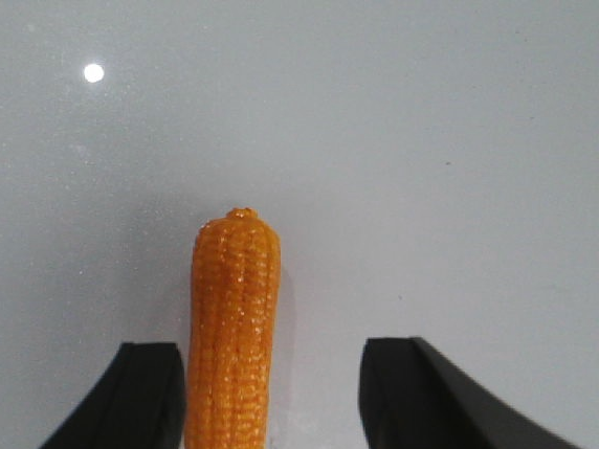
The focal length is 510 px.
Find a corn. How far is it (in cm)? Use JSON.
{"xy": [237, 248], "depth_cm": 24.3}
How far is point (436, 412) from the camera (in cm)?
9.0
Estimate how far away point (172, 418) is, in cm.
9.7
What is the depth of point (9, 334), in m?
0.27
